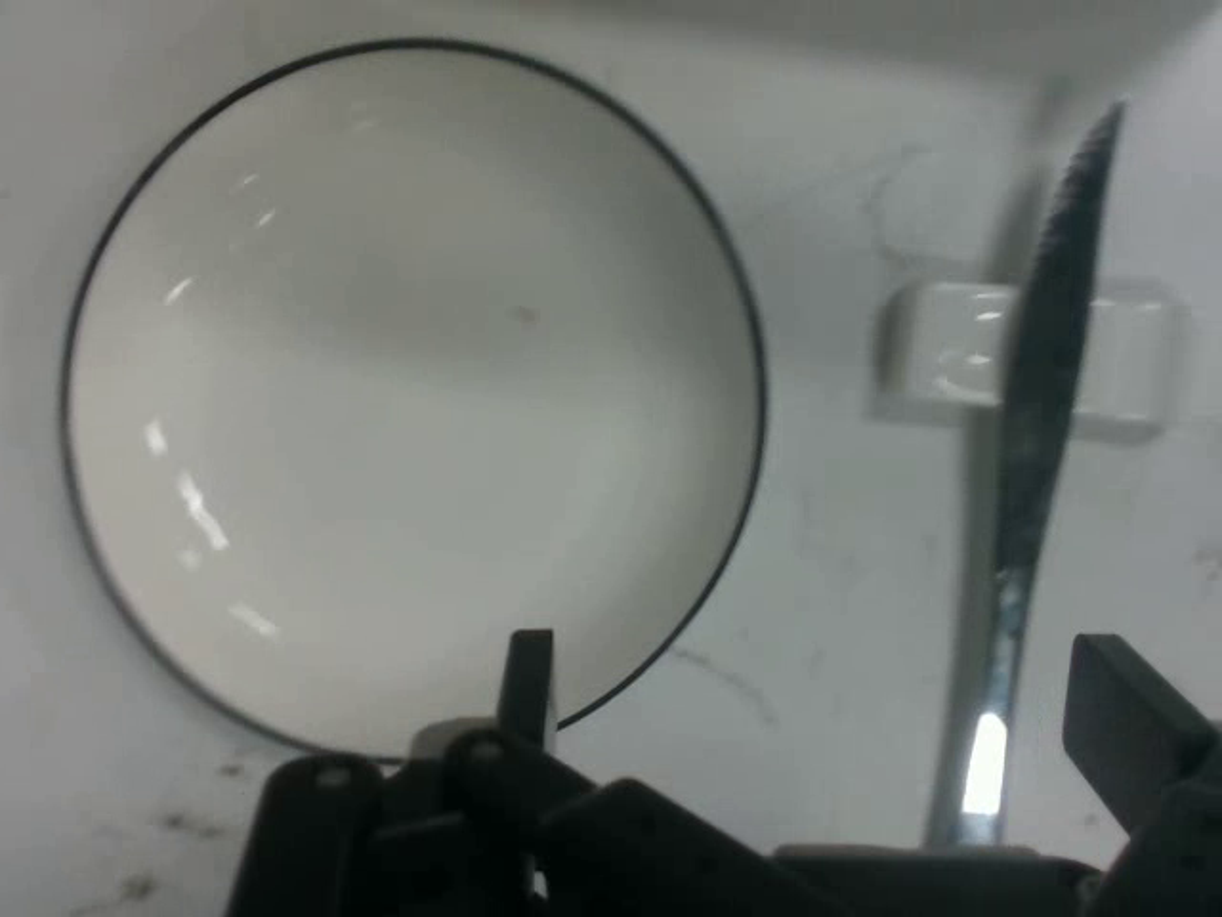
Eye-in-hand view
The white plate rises 2.4 centimetres from the table.
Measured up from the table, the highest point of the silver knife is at 2.2 centimetres.
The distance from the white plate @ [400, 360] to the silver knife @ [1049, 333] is 16.4 centimetres.
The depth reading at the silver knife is 27.9 centimetres.
